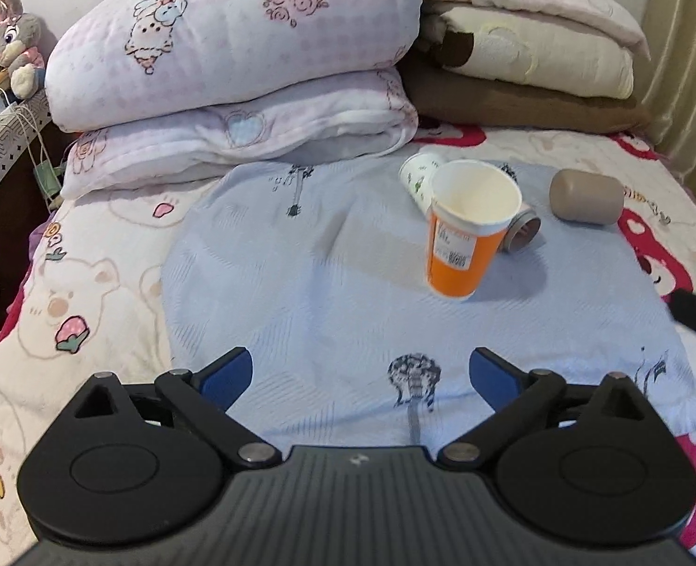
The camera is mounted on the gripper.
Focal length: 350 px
Question: The beige cup at (584, 195) — depth?
Answer: About 39.8 centimeters from the camera.

Question: Can you tell how far the light blue cloth at (306, 270) is from the camera?
Answer: Roughly 40.4 centimeters from the viewpoint.

Question: Can you estimate how far point (497, 177) is from the beige cup at (584, 195)?
Answer: Somewhere around 21.6 centimeters.

Question: Give the depth of point (357, 235) relative to the camera.
Answer: Approximately 44.3 centimeters.

Question: does point (247, 103) sit closer to the lens than point (602, 421) does
Yes or no?
Answer: no

Question: Is point (117, 173) more remote from the camera than point (497, 177)? Yes or no?
Answer: yes

Question: Please report the distance between the lens and point (188, 256).
Answer: 43.2 centimeters from the camera.

Question: From where this photo was taken, how far away is point (284, 216)?
Answer: The depth is 47.3 centimeters.

